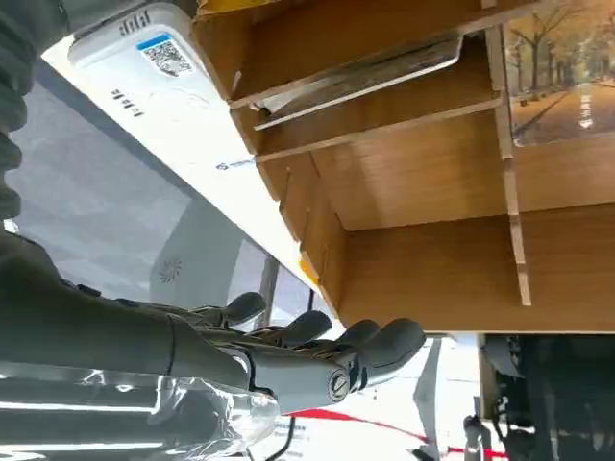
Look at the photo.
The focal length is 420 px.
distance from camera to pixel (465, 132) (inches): 7
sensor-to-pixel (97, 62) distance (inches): 9
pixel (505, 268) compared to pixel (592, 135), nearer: pixel (592, 135)
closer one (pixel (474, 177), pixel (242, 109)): pixel (242, 109)
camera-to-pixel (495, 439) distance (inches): 69
